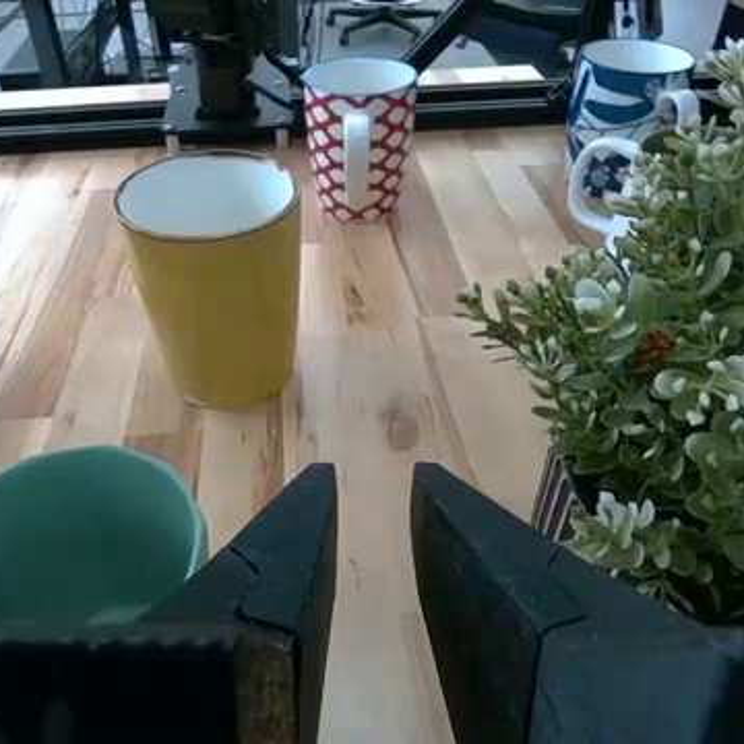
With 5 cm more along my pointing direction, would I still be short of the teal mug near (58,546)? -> Yes
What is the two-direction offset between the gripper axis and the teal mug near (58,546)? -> Pointing the fingers straight at the teal mug near (58,546) calls for a shift of 10.6 cm left and 8.5 cm down.
